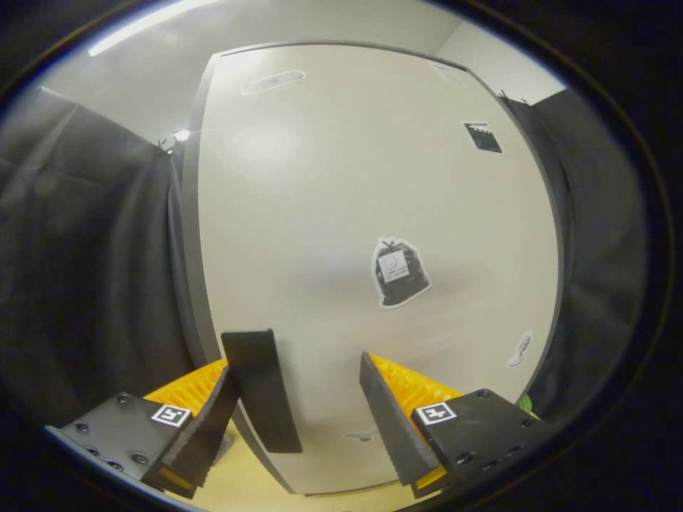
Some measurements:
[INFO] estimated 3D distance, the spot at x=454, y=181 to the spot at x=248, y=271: 18.9 cm
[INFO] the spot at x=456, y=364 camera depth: 16.1 cm
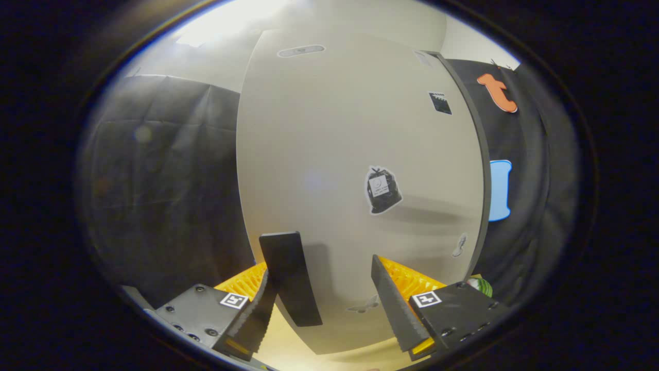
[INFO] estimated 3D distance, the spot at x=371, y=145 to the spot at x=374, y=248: 11.8 cm
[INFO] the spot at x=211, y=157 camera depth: 63.7 cm
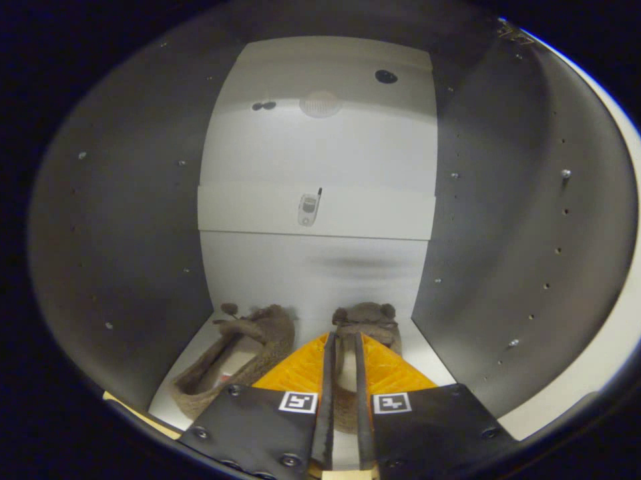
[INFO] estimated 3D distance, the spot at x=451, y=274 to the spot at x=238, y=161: 35.3 cm
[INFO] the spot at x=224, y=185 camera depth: 30.5 cm
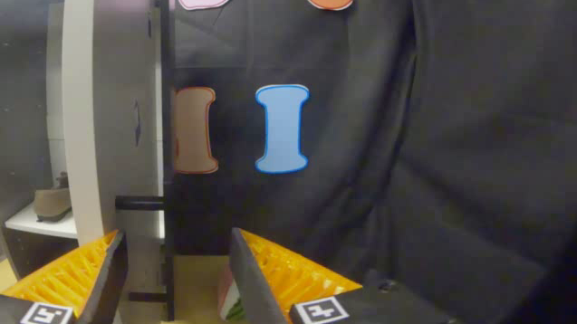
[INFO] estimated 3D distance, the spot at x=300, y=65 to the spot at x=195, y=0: 43.6 cm
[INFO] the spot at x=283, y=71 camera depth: 90.6 cm
